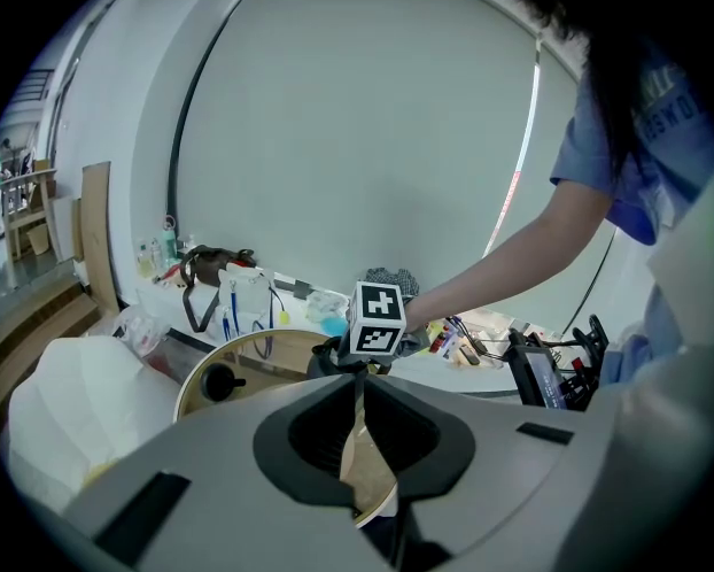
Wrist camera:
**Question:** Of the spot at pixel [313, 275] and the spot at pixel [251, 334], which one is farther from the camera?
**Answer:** spot at pixel [313, 275]

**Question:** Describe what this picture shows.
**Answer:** A fisheye view past a grey and black gripper shows a person's arm reaching in from the right towards a cube with black-and-white markers, with a round-rimmed container below and a white ledge of bags and assorted items behind.

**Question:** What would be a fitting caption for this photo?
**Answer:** A gripper's-eye view of a person in a blue T-shirt reaching across a cluttered workspace.

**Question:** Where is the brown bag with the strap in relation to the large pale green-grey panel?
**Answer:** The brown bag is on the white ledge in front of the panel, near its lower left.

